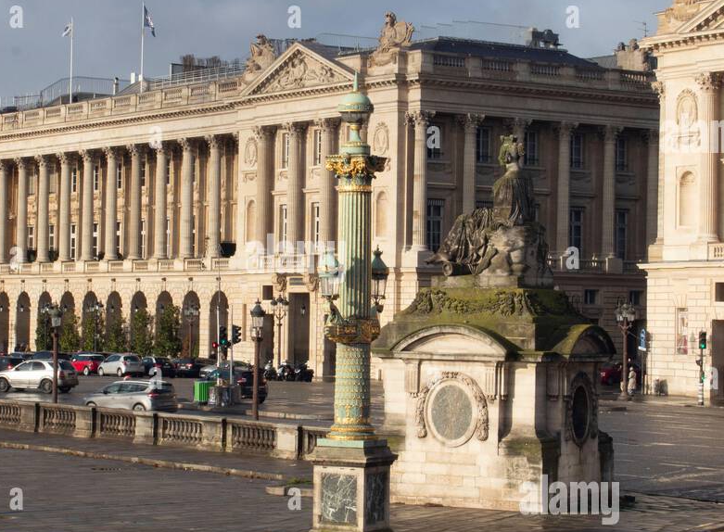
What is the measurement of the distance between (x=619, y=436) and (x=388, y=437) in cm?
2070

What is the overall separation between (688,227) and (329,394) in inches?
669

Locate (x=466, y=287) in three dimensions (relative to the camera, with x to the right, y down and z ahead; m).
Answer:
(1.83, 0.38, 30.15)

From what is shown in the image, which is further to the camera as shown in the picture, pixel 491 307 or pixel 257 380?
pixel 257 380

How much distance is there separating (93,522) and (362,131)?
7.96 meters

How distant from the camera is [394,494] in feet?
96.7

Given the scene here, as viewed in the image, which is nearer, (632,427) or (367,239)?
(367,239)

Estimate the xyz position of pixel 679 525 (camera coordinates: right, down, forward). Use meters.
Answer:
(5.04, 4.12, 27.49)

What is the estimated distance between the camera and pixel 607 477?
99.2 feet

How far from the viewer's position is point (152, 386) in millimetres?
53843

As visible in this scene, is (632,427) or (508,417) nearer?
(508,417)

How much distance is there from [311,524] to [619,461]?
14.7m

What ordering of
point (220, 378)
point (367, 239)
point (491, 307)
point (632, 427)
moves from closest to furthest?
point (367, 239) < point (491, 307) < point (632, 427) < point (220, 378)

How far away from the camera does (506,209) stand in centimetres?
3013

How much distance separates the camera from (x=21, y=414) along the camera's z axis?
4948cm

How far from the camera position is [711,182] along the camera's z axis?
72.8m

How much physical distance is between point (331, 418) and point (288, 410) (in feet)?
21.6

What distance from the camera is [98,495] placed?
107 feet

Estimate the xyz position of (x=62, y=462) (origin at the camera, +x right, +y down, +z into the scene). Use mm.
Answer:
(-7167, 4693, 40884)

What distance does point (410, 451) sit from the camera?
29.4 meters

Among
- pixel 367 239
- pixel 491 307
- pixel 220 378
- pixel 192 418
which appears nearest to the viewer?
pixel 367 239

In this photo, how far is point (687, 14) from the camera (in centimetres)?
7496

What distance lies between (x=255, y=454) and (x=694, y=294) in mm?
35607
